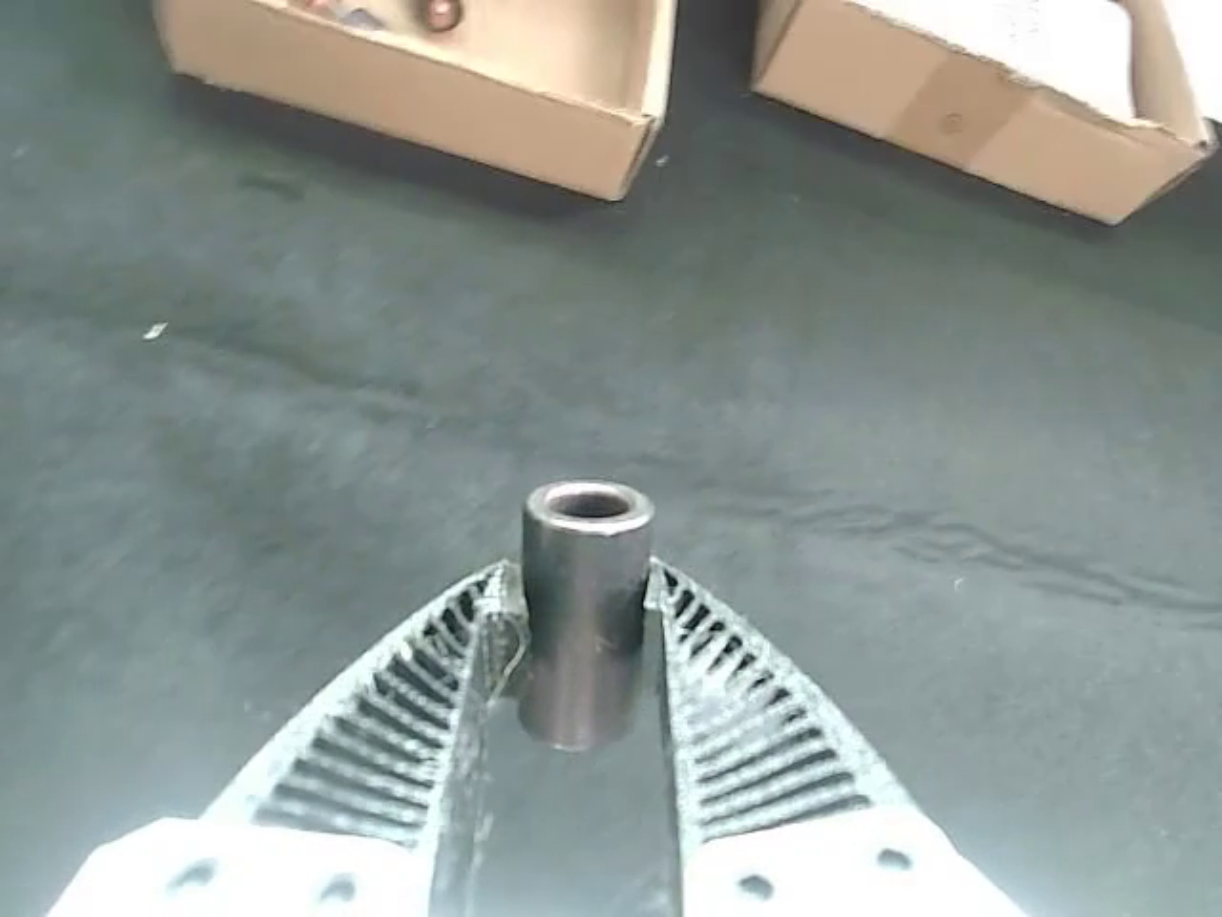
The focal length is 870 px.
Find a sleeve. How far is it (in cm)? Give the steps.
Pixel: (587, 629)
Edges: (573, 751), (590, 482)
Span in the image = sqrt((590 - 573)^2 + (751 - 482)^2) = 270 px
True span: about 4.0 cm
Distance from the camera = focal length * true span / span in the image = 870 * 4.0 / 270 = 12.9 cm
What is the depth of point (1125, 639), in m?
0.295
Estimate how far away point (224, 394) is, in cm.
24.6
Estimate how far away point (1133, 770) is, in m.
0.272
